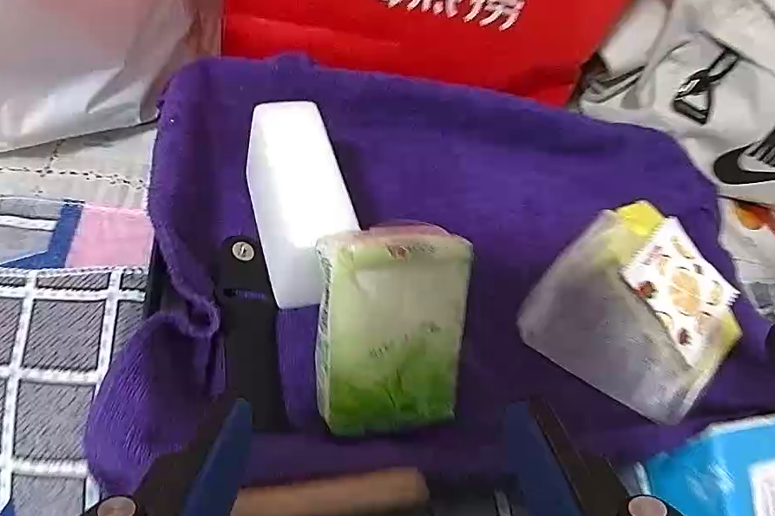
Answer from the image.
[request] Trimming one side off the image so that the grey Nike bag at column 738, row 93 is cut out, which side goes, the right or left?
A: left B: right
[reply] B: right
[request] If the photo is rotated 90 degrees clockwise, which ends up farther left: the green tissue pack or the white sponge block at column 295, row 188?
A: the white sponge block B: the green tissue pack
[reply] B: the green tissue pack
